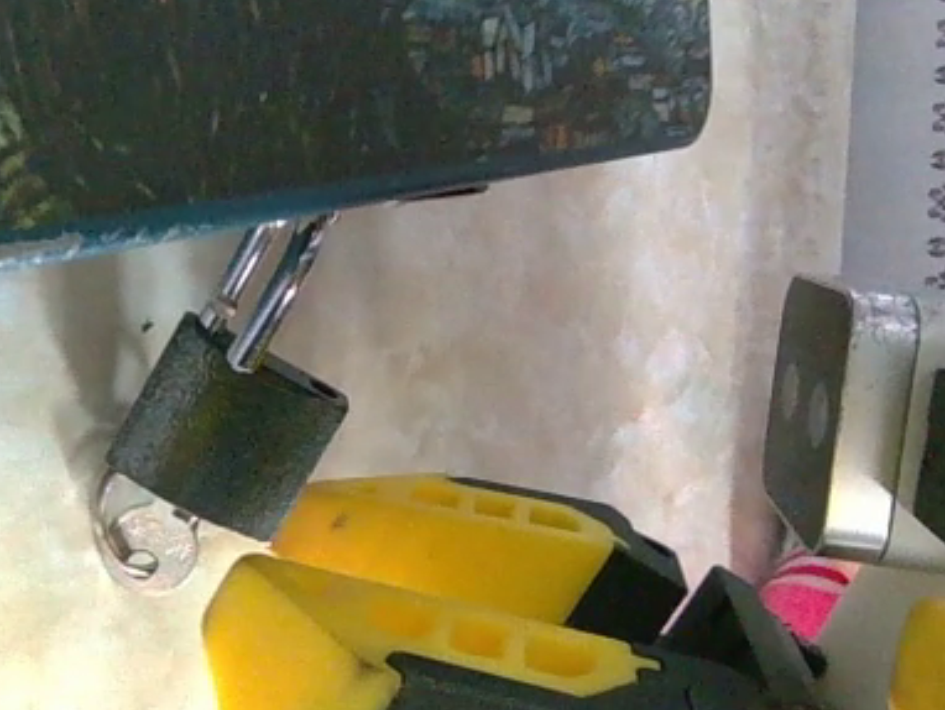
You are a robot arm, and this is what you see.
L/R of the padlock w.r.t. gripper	Left.
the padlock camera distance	15.6 cm.
